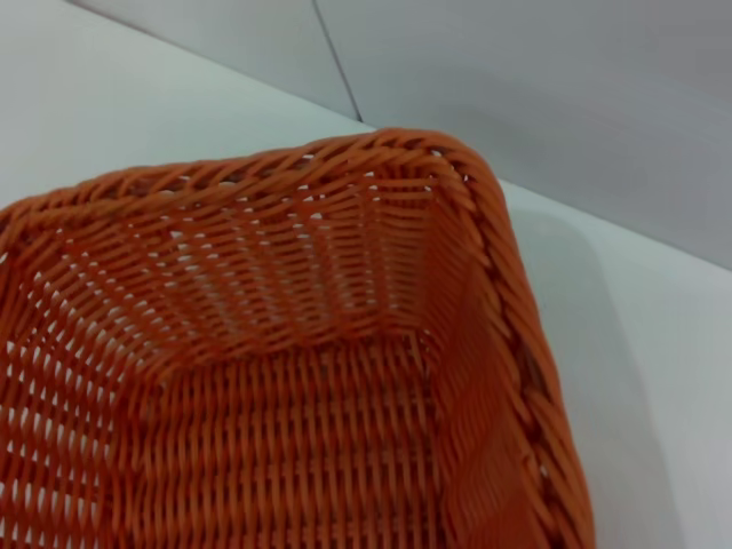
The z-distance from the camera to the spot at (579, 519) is 0.164 m.
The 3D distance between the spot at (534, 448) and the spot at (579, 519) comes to 0.020 m.
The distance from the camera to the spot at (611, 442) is 0.251 m.
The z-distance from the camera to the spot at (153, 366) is 0.297 m.
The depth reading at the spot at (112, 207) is 0.246 m.
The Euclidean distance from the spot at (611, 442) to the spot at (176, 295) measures 0.174 m.
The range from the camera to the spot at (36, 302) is 0.260 m.
